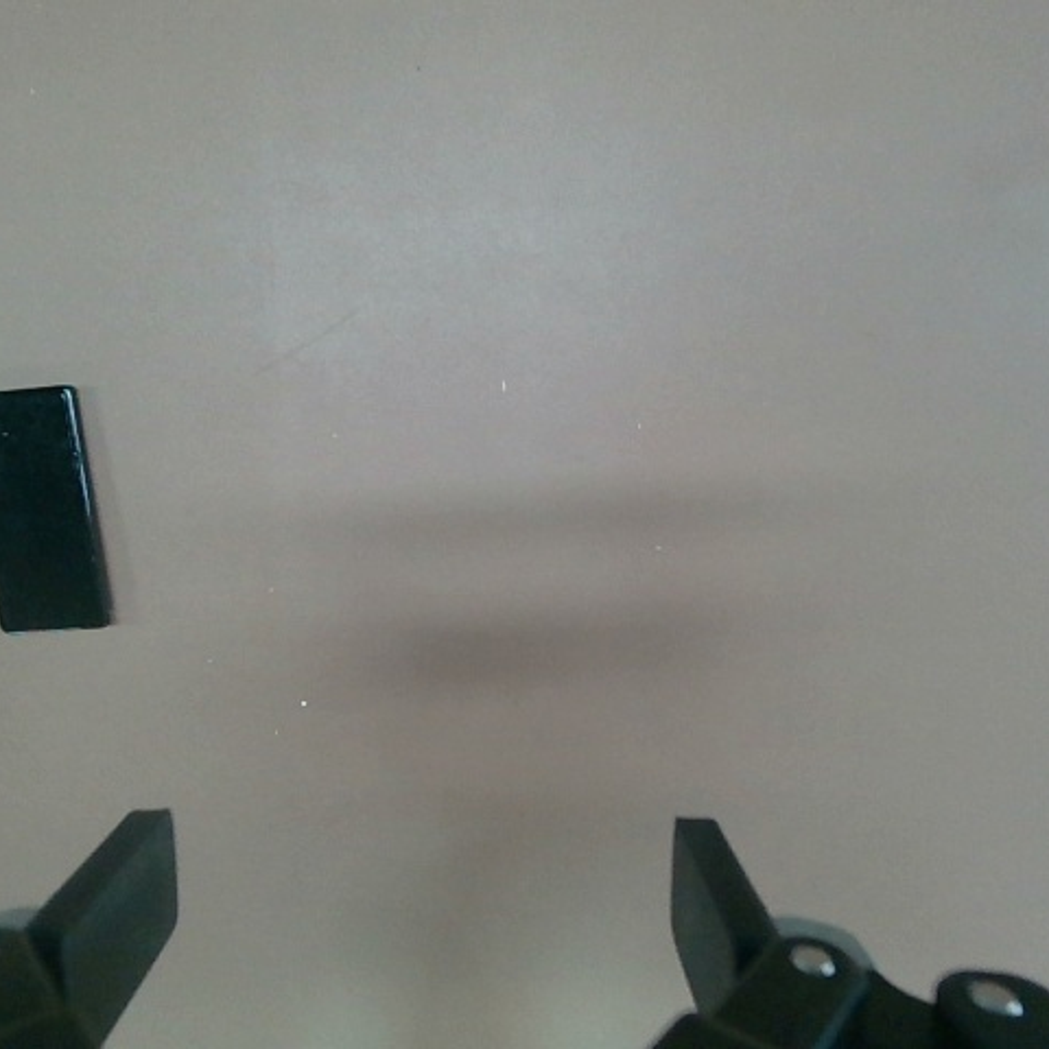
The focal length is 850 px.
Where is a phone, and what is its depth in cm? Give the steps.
Position in the image: (25, 435)
Edges: (16, 391), (56, 628)
Size in pixels = sqrt((56 - 16)^2 + (628 - 391)^2) = 240 px
Actual size ≈ 15.6 cm
Depth = focal length * actual size / size in pixels = 850 * 15.6 / 240 = 55.2 cm
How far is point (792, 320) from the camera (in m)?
0.525
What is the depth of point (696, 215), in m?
0.514
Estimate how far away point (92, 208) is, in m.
0.514
